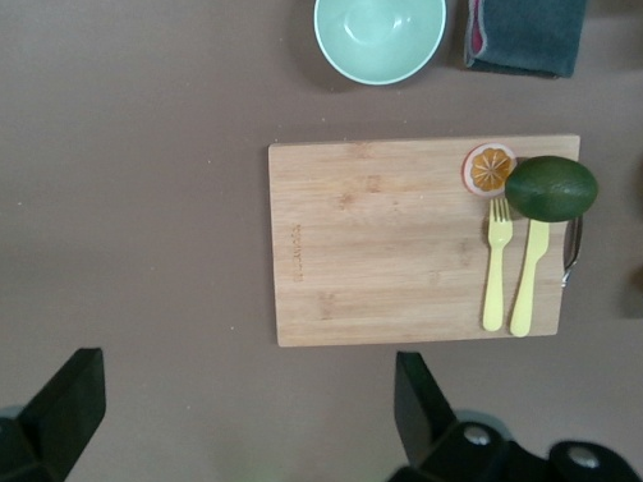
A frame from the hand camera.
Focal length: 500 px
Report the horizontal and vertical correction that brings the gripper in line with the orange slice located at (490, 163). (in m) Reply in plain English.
Jog 0.228 metres to the right and 0.040 metres up.
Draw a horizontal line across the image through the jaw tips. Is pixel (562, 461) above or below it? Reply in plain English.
In the image, pixel (562, 461) is below the jaw tips.
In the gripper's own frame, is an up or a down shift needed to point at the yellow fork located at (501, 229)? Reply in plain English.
To aim directly at the yellow fork located at (501, 229), the end effector must shift, in its own frame, down.
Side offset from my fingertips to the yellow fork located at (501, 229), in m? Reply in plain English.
My estimate is 0.246 metres to the right.
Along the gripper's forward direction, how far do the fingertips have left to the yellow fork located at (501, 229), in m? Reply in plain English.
0.362 metres from the fingertips.
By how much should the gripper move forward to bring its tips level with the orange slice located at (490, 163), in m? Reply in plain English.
That'd be 0.358 metres.
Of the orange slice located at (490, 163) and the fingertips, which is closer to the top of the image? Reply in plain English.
The orange slice located at (490, 163) is nearer the top of the image than the fingertips.
